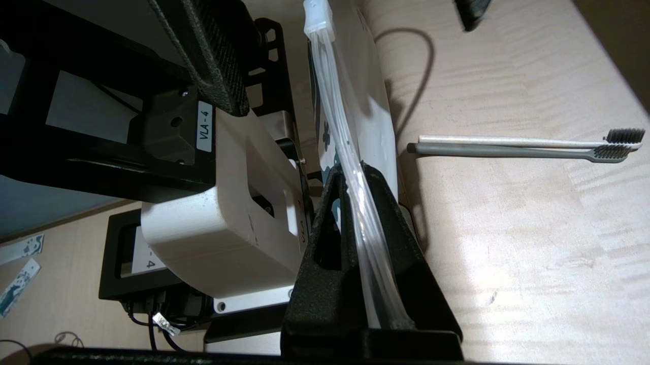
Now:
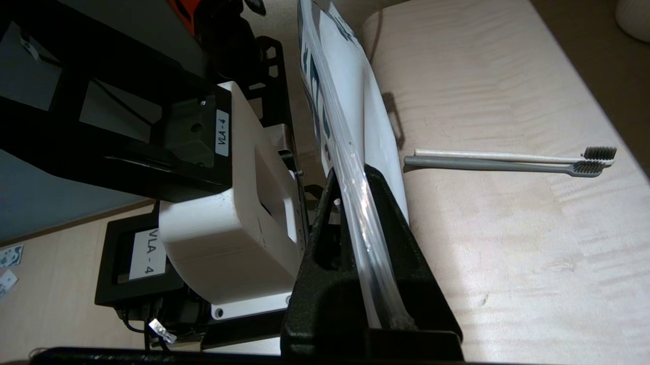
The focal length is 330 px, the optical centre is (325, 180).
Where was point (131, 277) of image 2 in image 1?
[133, 271]
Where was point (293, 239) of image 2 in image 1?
[294, 232]
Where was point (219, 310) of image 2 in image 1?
[221, 304]
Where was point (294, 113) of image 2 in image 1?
[296, 99]
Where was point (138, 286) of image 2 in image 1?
[140, 280]
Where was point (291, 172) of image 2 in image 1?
[292, 161]
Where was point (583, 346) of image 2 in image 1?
[601, 349]
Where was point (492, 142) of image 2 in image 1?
[504, 126]
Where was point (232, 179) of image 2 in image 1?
[216, 177]
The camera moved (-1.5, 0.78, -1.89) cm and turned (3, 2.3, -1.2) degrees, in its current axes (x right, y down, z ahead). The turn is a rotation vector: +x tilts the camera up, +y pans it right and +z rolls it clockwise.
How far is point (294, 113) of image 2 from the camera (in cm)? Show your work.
In image 1: (296, 99)
Lens distortion: small
Corrected for the turn = (296, 99) rotated by (-3, -2.3, 1.2) degrees = (285, 116)
Disparity in x = 285 - 294 = -9 px, too small to triangulate
Depth ~ 59.5 cm
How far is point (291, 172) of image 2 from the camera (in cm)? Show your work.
In image 1: (292, 161)
Lens distortion: small
Corrected for the turn = (292, 161) rotated by (-3, -2.3, 1.2) degrees = (279, 177)
Disparity in x = 279 - 291 = -12 px
Pixels from centre = 279 - 325 = -46 px
Depth = (focal length * move right - pixels from centre * move ahead) / disparity = (330 * (-1.5) - (-46) * (-1.89)) / (-12) = (-495 - 86.94) / (-12) = -581.94 / (-12) = 48.5 cm
